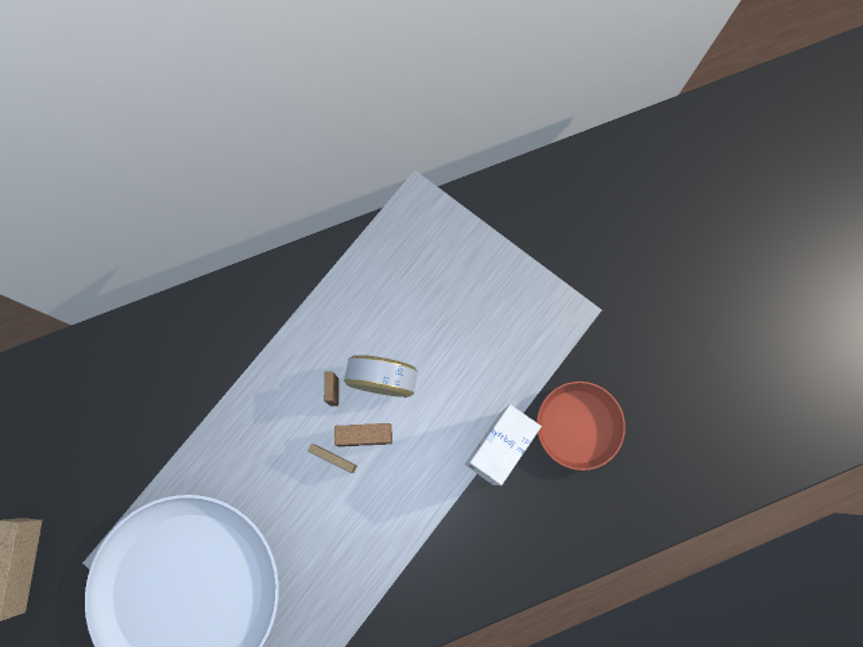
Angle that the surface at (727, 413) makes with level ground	0°
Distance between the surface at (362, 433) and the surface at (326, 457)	5 centimetres
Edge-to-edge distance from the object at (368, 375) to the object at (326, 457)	8 centimetres
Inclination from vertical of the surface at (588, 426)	90°
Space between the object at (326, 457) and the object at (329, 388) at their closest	5 centimetres
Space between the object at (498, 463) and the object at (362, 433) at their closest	9 centimetres
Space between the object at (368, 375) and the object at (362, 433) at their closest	4 centimetres
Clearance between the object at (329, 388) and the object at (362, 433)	3 centimetres
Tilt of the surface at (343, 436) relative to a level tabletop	0°
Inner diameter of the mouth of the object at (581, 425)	10 centimetres
